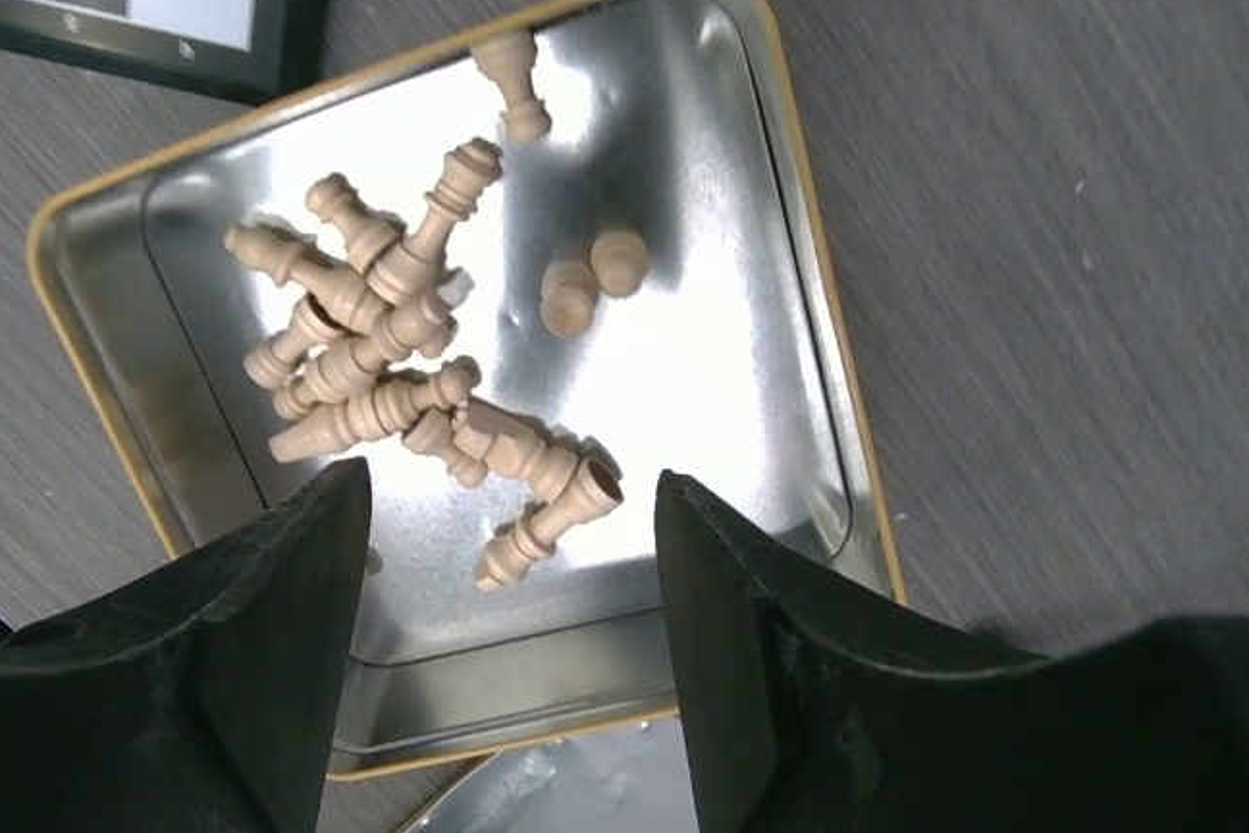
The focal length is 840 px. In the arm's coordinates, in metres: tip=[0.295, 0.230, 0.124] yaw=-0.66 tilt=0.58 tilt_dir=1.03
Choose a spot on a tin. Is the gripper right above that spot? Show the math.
Tin: at (841, 427)
Spot straight below the gripper: (542, 334)
Gap right in the image ≈ 0.093 m
Gap up in the image ≈ -0.027 m
Image right, in the arm's axes = (cos(yaw), sin(yaw)) = (cos(-0.66), sin(-0.66)) = (0.790, -0.613)
Image up, in the arm's axes = (-sin(yaw), cos(yaw)) = (0.613, 0.790)
Move = gap right * image right + gap up * image up = 0.093 * (0.790, -0.613) + (-0.027) * (0.613, 0.790) = (0.057, -0.078) m
New position = tip + move = (0.295, 0.230) + (0.057, -0.078) = (0.352, 0.152) m
Distance to move = sqrt(0.057^2 + (-0.078)^2) = 0.097 m
Lined up (within 0.02 m)? 0.097 >= 0.02, so no
